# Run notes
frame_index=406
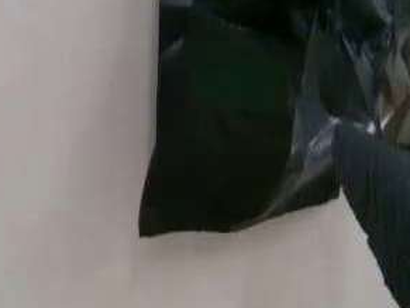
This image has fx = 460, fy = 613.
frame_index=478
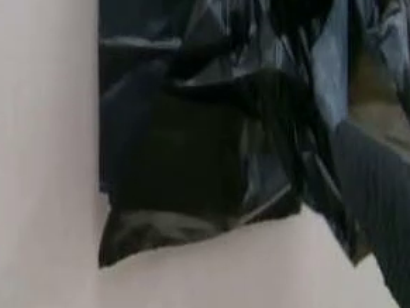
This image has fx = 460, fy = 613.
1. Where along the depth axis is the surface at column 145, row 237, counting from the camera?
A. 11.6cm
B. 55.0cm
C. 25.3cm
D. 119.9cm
B
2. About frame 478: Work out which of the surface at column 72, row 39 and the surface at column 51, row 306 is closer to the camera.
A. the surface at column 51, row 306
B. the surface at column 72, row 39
B
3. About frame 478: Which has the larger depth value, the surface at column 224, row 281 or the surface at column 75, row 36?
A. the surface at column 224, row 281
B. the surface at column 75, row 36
A
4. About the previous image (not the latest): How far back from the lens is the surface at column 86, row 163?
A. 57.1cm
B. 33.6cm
A
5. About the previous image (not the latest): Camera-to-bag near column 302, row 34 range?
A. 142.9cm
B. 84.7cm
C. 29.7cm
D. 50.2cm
D
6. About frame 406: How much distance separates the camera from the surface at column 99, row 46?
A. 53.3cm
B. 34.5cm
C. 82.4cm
A
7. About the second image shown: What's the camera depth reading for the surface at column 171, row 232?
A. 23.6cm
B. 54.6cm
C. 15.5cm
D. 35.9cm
B
